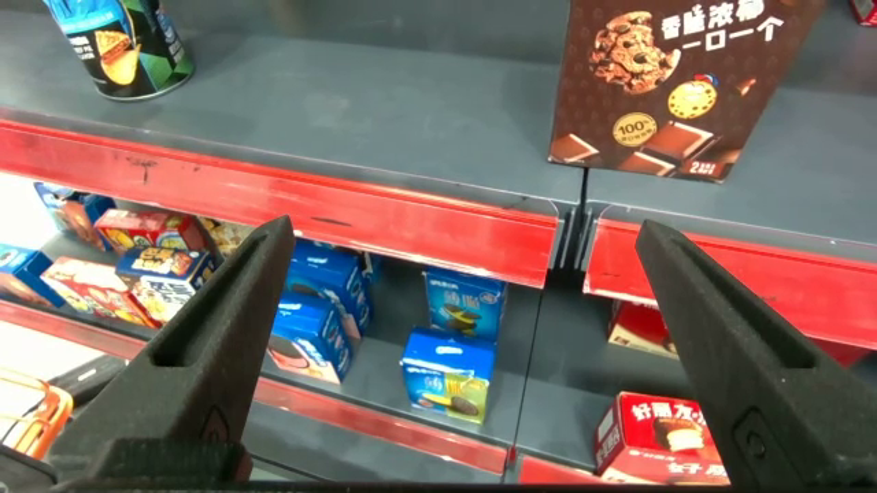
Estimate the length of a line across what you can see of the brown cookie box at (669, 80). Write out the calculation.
True size ≈ 9.0 cm
Edge pixels: (561, 69), (773, 91)
Size in the image = √((773 − 561)² + (91 − 69)²) = 213 px
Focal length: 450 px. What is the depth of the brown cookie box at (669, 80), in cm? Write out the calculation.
Distance from the camera = focal length × true size / size in the image = 450 × 9.0 / 213 = 19.0 cm
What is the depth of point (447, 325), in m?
0.593
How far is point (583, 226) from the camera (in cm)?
23.6
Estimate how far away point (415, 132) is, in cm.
27.7
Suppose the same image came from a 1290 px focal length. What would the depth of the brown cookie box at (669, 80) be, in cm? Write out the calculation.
Distance from the camera = focal length × true size / size in the image = 1290 × 9.0 / 213 = 54.5 cm
